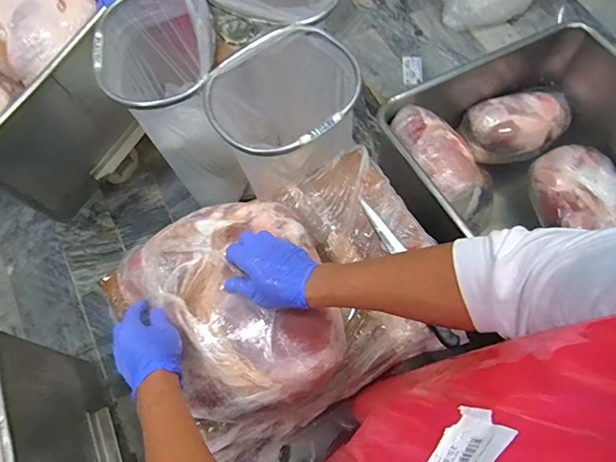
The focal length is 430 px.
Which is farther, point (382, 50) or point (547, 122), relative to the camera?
point (382, 50)

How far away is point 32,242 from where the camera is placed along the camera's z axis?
1.62m

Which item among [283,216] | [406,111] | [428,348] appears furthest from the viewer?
[406,111]

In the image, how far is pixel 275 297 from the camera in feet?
1.84

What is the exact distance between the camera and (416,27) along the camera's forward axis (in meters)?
1.95

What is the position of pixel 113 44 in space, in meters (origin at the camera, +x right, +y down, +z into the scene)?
(-0.466, -0.445, 1.047)

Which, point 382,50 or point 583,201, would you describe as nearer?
point 583,201

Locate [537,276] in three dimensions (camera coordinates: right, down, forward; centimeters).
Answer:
(20.0, 4.0, 36.6)

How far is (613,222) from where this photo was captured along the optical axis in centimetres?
108.0

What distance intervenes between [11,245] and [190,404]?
54.47 inches

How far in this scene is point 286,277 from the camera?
556 millimetres

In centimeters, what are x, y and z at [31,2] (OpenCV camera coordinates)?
(-68.1, -56.2, 108.4)

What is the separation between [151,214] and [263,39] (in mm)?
930

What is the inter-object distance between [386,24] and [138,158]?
4.099ft

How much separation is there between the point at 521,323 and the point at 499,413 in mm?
163

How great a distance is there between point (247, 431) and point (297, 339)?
220 mm

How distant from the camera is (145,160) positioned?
1.72 m

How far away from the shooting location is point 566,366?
0.26 metres

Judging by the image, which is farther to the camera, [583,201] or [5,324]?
[5,324]

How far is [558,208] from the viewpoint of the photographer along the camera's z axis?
112.8 cm

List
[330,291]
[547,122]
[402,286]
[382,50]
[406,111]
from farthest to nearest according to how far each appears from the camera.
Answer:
[382,50]
[547,122]
[406,111]
[330,291]
[402,286]

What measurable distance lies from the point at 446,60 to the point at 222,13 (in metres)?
1.23

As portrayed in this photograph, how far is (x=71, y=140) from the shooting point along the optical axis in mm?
1588
